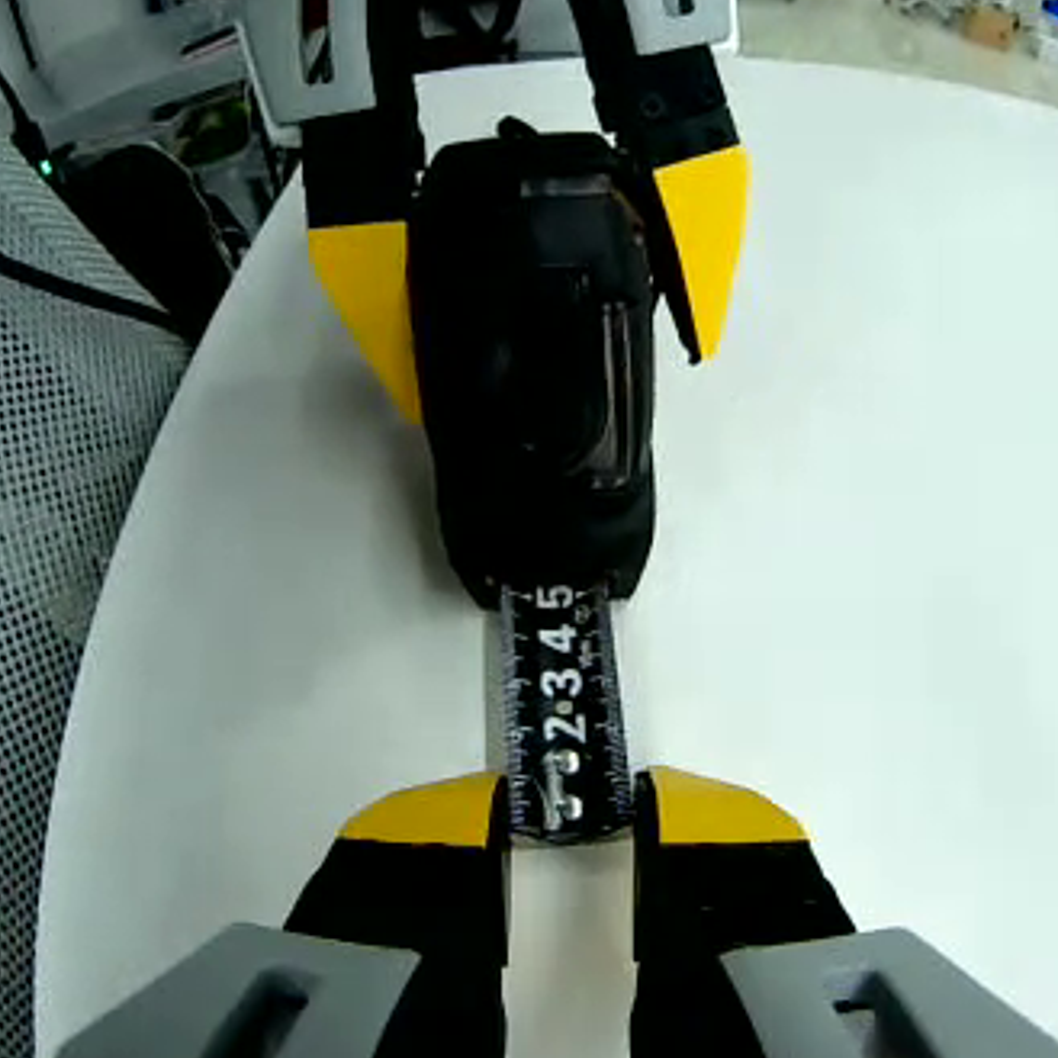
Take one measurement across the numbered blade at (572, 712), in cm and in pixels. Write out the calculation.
Actual size ≈ 2.2 cm
Endpoints: (506, 717), (619, 710)
Size in pixels = √((619 - 506)² + (717 - 710)²) = 113 px
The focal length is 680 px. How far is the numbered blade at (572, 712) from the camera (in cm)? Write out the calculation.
Distance from the camera = focal length × actual size / size in pixels = 680 × 2.2 / 113 = 13.2 cm
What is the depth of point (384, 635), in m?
0.154
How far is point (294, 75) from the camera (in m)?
0.115
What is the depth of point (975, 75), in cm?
234.8
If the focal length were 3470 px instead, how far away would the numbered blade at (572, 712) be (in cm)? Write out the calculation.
Distance from the camera = focal length × actual size / size in pixels = 3470 × 2.2 / 113 = 67.6 cm
